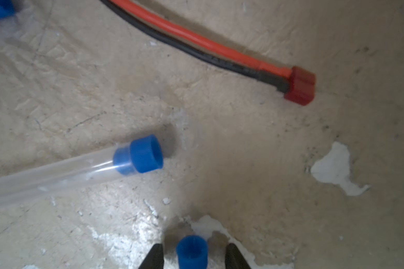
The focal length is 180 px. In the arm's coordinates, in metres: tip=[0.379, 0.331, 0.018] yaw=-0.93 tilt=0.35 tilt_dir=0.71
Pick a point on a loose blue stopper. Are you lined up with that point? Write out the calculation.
Loose blue stopper: at (191, 260)
Going straight down, the gripper lands at: (194, 254)
Error right in the picture ≈ -0.001 m
Error up in the picture ≈ 0.004 m
Picture right, in the arm's axes = (cos(yaw), sin(yaw)) = (cos(-0.93), sin(-0.93)) = (0.598, -0.802)
Picture up, in the arm's axes = (-sin(yaw), cos(yaw)) = (0.802, 0.598)
Move = error right × picture right + error up × picture up = -0.001 × (0.598, -0.802) + 0.004 × (0.802, 0.598) = (0.003, 0.003) m
New position = tip + move = (0.379, 0.331) + (0.003, 0.003) = (0.382, 0.334) m
Distance to move = √(0.003² + 0.003²) = 0.004 m
Lined up (within 0.02 m)? 0.004 < 0.02, so yes
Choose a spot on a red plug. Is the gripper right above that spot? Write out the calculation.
Red plug: at (299, 86)
Going straight down, the gripper lands at: (194, 254)
Error right in the picture ≈ 0.045 m
Error up in the picture ≈ 0.080 m
Picture right, in the arm's axes = (cos(yaw), sin(yaw)) = (cos(-0.93), sin(-0.93)) = (0.598, -0.802)
Picture up, in the arm's axes = (-sin(yaw), cos(yaw)) = (0.802, 0.598)
Move = error right × picture right + error up × picture up = 0.045 × (0.598, -0.802) + 0.080 × (0.802, 0.598) = (0.091, 0.012) m
New position = tip + move = (0.379, 0.331) + (0.091, 0.012) = (0.470, 0.343) m
Distance to move = √(0.091² + 0.012²) = 0.092 m
Lined up (within 0.02 m)? 0.092 ≥ 0.02, so no
